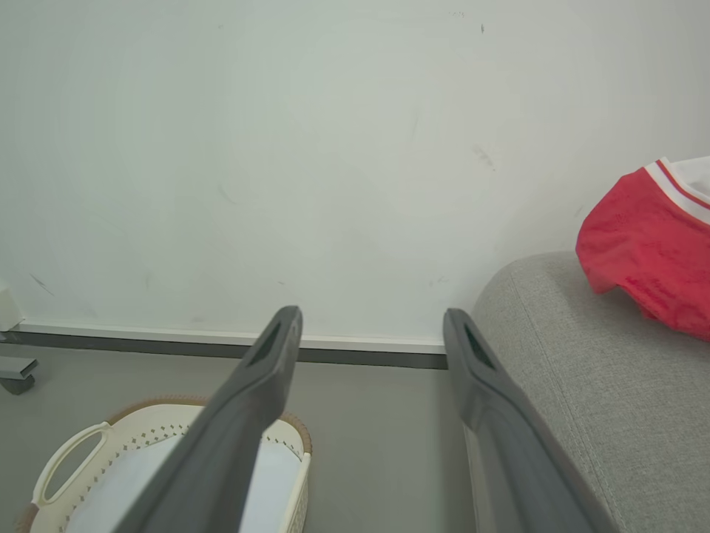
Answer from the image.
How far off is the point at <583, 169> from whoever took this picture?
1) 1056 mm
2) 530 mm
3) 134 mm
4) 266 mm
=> 2) 530 mm
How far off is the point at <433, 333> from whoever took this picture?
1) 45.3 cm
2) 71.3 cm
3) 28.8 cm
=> 2) 71.3 cm
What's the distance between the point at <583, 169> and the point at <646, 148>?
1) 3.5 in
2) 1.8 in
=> 1) 3.5 in
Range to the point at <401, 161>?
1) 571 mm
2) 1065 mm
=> 1) 571 mm
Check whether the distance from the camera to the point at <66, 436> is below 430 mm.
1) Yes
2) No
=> 2) No
